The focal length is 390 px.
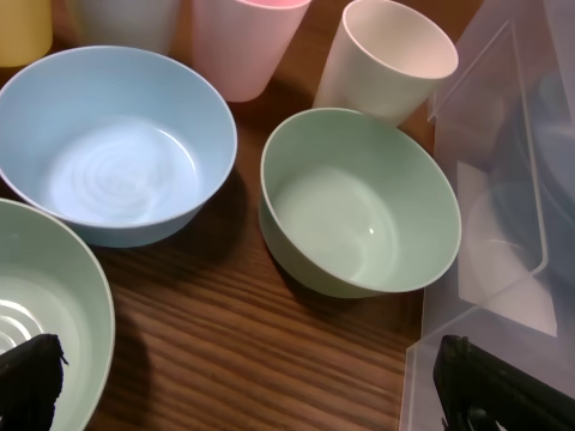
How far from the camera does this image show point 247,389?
0.618 ft

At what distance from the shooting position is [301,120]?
0.767 feet

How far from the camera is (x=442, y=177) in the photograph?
23.9 cm

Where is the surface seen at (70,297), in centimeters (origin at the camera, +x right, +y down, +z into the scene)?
(-10.2, 3.9, 17.3)

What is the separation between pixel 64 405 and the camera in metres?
0.158

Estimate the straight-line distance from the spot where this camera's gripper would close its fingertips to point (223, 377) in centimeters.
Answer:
10.6

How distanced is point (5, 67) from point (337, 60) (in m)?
0.216

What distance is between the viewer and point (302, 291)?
0.739ft

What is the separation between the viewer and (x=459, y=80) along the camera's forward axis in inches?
12.34

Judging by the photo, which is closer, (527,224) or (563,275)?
(563,275)

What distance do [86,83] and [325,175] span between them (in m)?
0.162

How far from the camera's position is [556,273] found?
143 mm

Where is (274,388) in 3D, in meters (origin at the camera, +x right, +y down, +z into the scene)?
(-0.007, 0.086, 0.193)

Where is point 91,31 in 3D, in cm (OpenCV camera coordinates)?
(-12.1, -11.3, 22.8)

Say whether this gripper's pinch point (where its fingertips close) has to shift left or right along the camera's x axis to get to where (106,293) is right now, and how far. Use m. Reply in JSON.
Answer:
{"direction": "left", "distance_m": 0.062}

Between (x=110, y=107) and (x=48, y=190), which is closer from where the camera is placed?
(x=48, y=190)

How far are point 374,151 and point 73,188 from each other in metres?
0.188

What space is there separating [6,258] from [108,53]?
0.126 m

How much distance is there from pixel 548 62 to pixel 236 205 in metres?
0.173

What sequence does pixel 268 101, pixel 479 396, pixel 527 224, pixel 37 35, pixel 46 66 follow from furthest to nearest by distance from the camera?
1. pixel 268 101
2. pixel 37 35
3. pixel 46 66
4. pixel 527 224
5. pixel 479 396

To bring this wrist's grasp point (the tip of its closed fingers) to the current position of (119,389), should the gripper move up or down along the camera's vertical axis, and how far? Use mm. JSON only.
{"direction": "down", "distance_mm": 46}

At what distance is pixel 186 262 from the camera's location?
0.692 feet

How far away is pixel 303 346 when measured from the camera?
0.209m

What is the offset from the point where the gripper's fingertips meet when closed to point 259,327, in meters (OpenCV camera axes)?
(-0.005, 0.026, 0.111)

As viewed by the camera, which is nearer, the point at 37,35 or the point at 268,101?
the point at 37,35

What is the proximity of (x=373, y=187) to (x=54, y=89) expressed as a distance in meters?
0.208

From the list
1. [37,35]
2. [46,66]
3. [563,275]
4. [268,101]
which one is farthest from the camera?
[268,101]
